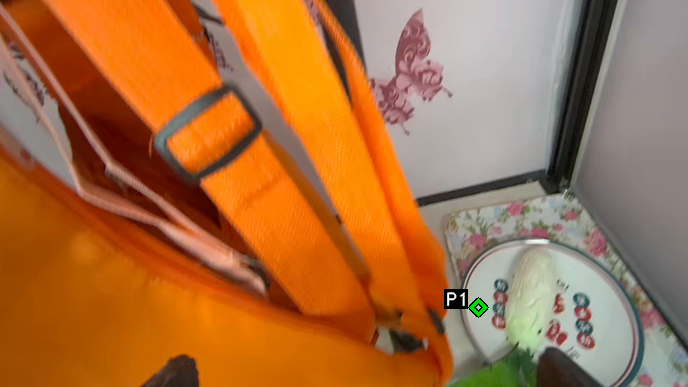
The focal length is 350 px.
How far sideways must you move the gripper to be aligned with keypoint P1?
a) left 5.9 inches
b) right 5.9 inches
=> b) right 5.9 inches
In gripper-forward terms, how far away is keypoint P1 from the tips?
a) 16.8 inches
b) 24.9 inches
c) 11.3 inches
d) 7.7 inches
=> c) 11.3 inches
